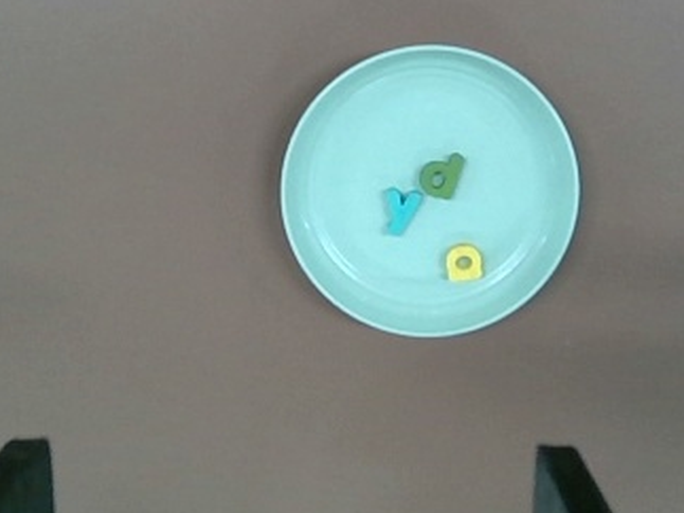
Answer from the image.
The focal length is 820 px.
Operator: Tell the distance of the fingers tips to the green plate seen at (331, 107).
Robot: 39 cm
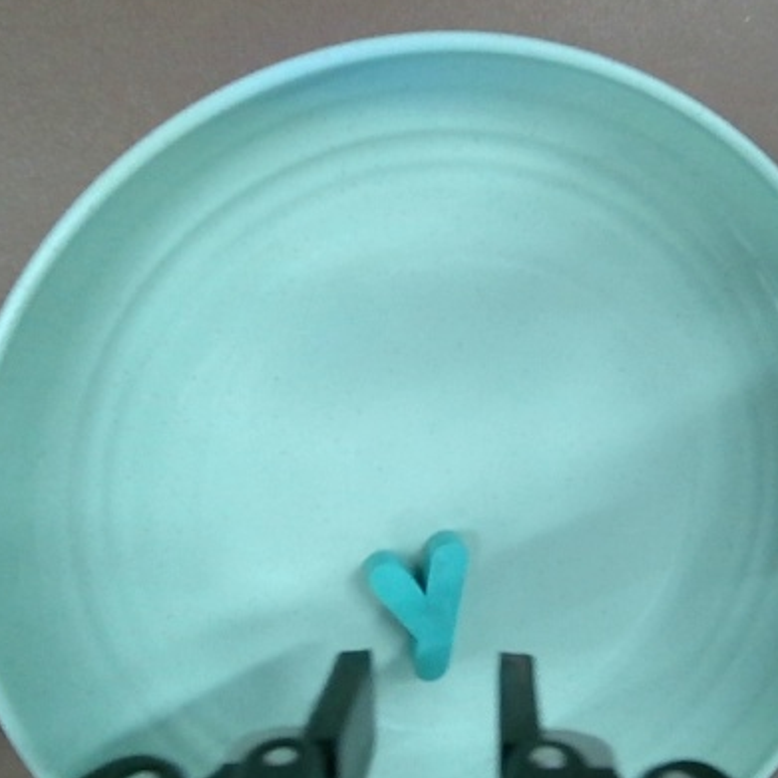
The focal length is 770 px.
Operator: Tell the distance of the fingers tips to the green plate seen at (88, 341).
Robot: 10 cm
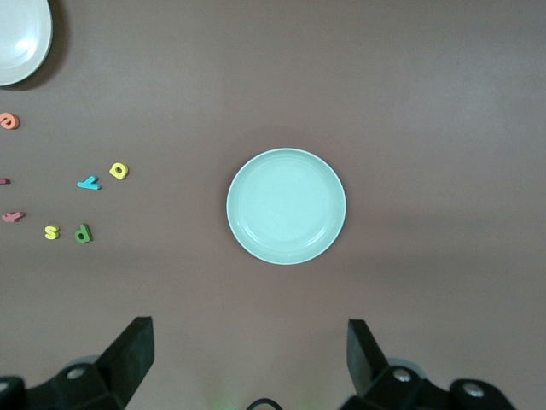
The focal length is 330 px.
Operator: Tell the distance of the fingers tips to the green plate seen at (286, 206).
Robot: 41 cm
